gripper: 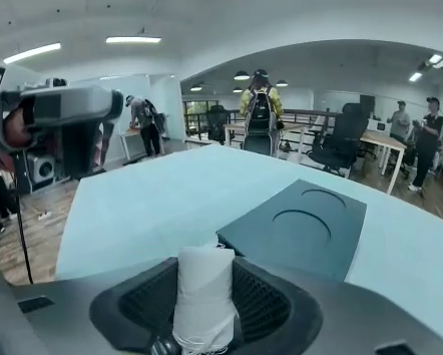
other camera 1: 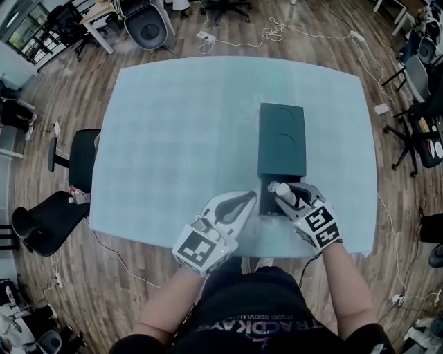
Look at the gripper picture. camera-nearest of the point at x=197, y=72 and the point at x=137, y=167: The point at x=137, y=167.
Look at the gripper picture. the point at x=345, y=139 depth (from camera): 1.48 m.
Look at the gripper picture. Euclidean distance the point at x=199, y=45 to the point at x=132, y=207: 4.91 m.
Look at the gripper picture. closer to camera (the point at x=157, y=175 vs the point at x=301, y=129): The point at x=157, y=175.
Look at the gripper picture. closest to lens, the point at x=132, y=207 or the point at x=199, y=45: The point at x=132, y=207.
